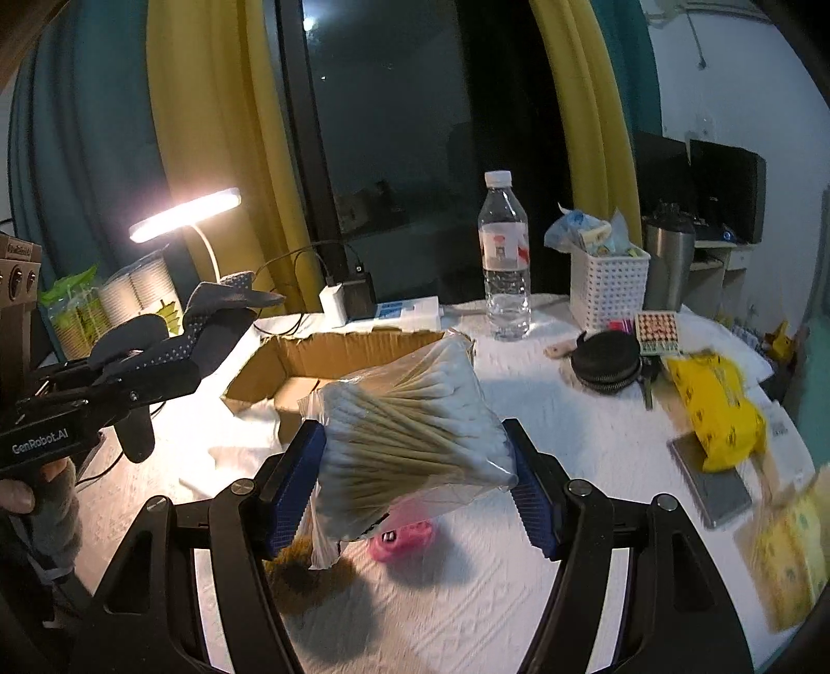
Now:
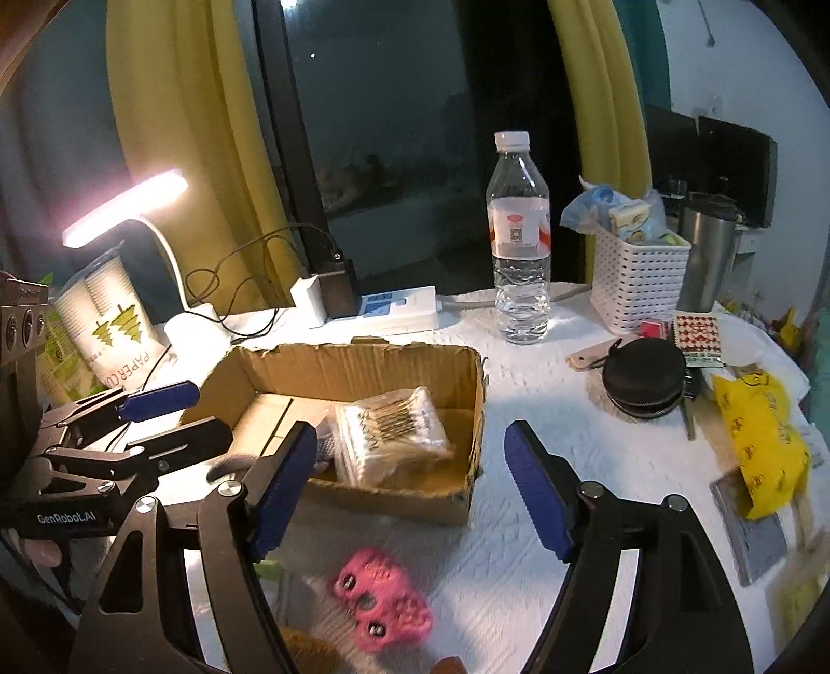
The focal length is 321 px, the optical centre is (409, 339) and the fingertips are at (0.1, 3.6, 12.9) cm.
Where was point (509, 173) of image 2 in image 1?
[495, 203]
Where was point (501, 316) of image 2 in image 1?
[491, 318]
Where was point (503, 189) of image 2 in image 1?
[490, 216]
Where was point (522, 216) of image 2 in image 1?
[505, 237]
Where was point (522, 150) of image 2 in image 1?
[506, 186]
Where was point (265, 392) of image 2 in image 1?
[296, 376]
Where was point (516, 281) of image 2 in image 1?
[502, 289]
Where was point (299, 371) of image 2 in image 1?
[327, 356]
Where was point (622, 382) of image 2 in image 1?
[584, 363]
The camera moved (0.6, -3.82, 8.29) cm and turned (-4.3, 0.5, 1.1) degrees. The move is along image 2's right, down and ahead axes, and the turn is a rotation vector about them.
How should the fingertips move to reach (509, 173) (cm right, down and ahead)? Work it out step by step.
In image 1: (495, 203)
Lens distortion: too large to triangulate
Depth ≈ 25.3 cm
Right of the camera ≈ 9.1 cm
Down from the camera ≈ -15.1 cm
From the fingertips = (right, down, depth) - fingertips = (9.1, -15.1, 25.3) - (0.1, 3.6, 12.9) = (9.0, -18.7, 12.4) cm
Between the fingers? no
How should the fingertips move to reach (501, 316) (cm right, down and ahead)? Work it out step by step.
In image 1: (491, 318)
Lens distortion: small
Corrected for the turn = (491, 318) rotated by (4.3, -0.5, -1.1) degrees = (488, 292)
Parallax in y = 292 - 316 = -24 px
Pixels from centre = 292 - 339 = -47 px
Depth = (focal length * move down - pixels from centre * move ahead) / parallax = (321 * (-3.82) - (-47) * 8.29) / (-24) = (-1226.22 - (-389.63)) / (-24) = -836.59 / (-24) = 34.9 cm
Right of the camera ≈ 10.5 cm
Down from the camera ≈ -2.6 cm
From the fingertips = (right, down, depth) - fingertips = (10.5, -2.6, 34.9) - (0.1, 3.6, 12.9) = (10.4, -6.2, 22.0) cm
Between the fingers? no
